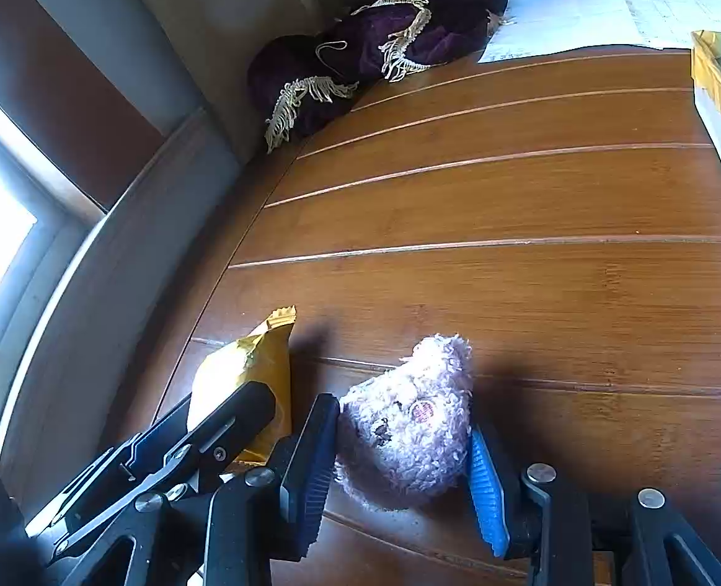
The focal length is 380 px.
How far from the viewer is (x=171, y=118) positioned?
1.128 feet

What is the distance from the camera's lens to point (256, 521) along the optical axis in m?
0.062

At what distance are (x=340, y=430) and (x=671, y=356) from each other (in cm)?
10.8

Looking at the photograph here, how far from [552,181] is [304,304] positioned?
0.143 m

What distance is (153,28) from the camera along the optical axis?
0.985 ft

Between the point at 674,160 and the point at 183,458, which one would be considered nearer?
the point at 183,458

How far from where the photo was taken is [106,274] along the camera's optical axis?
0.951 feet

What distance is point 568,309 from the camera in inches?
4.86

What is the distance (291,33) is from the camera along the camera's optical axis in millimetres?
382

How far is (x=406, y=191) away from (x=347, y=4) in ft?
1.488

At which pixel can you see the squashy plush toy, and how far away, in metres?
(409, 424), 0.096 metres

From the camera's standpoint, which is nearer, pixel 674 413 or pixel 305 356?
pixel 674 413

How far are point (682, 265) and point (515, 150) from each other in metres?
0.112

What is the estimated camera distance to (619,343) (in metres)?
0.106

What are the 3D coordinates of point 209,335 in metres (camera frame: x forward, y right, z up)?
(0.246, -0.103, -0.028)

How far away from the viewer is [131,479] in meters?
0.139

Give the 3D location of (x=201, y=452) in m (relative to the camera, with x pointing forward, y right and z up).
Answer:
(0.113, -0.054, -0.053)
